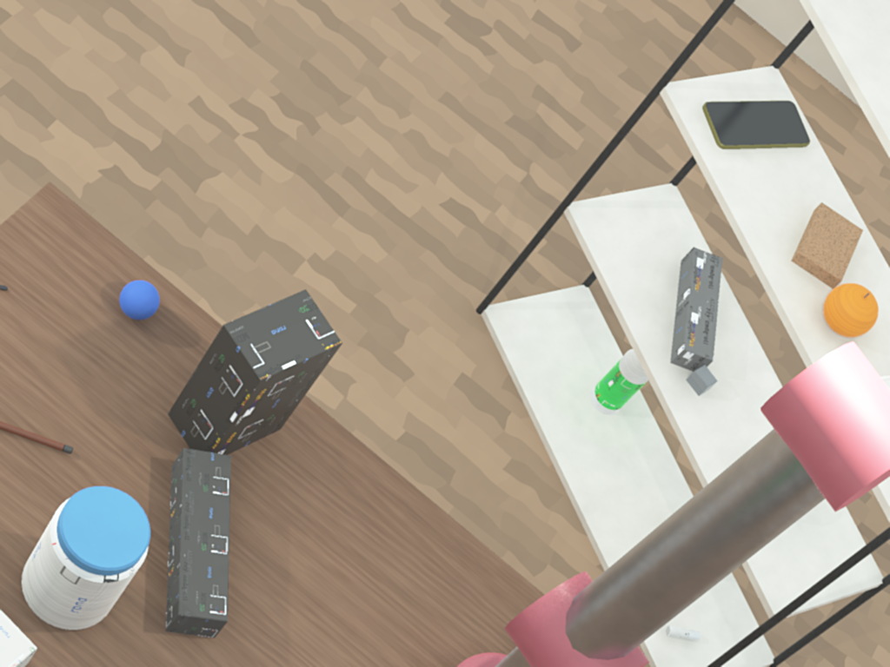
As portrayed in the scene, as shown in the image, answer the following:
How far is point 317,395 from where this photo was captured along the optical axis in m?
3.10

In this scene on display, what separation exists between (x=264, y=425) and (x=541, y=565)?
1.05 metres

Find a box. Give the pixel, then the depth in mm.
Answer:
(255, 375), 1985 mm

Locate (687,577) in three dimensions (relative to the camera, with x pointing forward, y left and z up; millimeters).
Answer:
(1800, -202, -204)

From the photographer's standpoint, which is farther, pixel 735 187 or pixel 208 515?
pixel 735 187

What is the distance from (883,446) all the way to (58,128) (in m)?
1.80

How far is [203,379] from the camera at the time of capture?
6.754 feet

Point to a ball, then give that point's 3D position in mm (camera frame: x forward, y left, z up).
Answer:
[139,300], at (2147, 304, 33)

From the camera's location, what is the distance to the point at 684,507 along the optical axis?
1.80 m

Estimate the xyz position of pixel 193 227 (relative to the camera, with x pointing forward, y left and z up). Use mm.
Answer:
(3159, 369, 155)

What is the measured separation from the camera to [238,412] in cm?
203.1

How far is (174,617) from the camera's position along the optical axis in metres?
2.00

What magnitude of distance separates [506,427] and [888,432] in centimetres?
157.9

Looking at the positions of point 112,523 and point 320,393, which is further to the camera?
point 320,393

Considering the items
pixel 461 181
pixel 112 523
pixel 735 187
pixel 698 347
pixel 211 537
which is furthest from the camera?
pixel 461 181

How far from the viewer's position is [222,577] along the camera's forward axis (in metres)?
2.02

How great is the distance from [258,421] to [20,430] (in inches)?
8.97

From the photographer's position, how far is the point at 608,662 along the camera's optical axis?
1903 millimetres

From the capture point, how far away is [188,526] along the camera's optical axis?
203.6 cm
